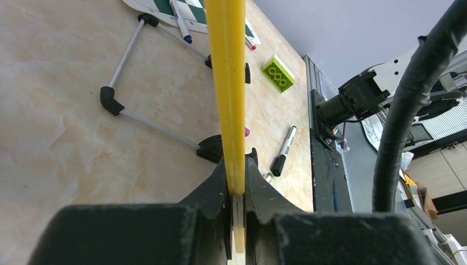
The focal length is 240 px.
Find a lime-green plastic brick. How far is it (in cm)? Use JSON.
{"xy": [277, 74], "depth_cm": 47.3}
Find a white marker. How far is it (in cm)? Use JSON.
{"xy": [251, 46], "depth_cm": 48.3}
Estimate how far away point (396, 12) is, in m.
0.675
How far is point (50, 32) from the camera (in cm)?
19.3
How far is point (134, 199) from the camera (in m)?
0.178
